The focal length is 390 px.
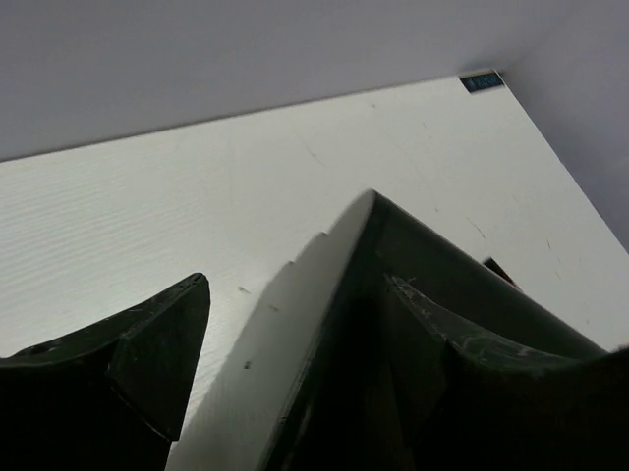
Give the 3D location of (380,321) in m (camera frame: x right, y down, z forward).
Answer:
(0.029, 0.032, 0.151)

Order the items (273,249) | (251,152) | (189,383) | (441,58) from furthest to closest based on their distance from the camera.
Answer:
(441,58) > (251,152) > (273,249) > (189,383)

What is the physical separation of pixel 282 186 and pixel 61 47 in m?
0.21

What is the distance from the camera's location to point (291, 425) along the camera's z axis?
0.13 meters

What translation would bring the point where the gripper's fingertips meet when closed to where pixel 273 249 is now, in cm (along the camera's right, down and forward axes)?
(-2.6, -0.7, 21.0)

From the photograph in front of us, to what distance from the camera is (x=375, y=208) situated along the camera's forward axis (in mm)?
180

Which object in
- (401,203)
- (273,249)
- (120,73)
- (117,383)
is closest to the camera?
(117,383)

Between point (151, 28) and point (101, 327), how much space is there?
9.56 inches

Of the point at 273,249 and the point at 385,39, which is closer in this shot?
the point at 273,249

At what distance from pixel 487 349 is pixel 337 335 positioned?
76 mm

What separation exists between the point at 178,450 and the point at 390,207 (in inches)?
8.85

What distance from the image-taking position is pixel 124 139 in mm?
341

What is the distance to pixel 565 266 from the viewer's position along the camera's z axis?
528 millimetres

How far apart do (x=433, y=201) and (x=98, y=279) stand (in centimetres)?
37.0

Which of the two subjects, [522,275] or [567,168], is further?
[567,168]

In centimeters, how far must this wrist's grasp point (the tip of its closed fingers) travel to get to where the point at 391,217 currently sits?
6.1

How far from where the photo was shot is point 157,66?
0.961 feet

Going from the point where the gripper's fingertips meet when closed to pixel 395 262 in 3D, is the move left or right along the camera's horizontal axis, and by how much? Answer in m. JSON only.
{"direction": "right", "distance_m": 0.045}

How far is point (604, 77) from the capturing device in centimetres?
59.9

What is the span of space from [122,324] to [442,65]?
58.0 centimetres

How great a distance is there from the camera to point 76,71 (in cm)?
26.1

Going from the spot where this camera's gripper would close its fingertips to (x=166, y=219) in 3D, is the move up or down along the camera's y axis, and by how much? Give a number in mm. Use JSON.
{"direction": "up", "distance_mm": 34}

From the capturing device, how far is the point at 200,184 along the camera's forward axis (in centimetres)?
35.4

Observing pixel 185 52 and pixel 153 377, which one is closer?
pixel 153 377

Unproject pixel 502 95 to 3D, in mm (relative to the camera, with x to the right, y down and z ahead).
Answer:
(327, -241, 640)

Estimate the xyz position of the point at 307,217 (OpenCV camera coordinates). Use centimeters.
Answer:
(0.0, -2.2, 38.7)

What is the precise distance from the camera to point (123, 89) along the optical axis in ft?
0.97
